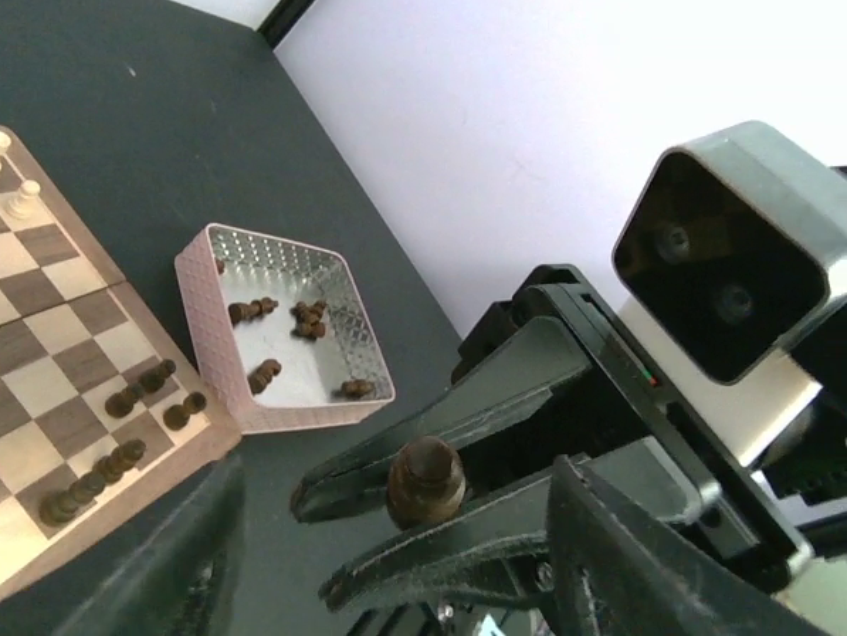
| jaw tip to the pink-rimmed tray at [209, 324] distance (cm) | 37.2 |
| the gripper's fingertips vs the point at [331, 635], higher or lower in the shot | higher |
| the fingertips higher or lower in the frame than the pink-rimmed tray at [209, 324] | lower |
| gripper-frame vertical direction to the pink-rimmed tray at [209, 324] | down |
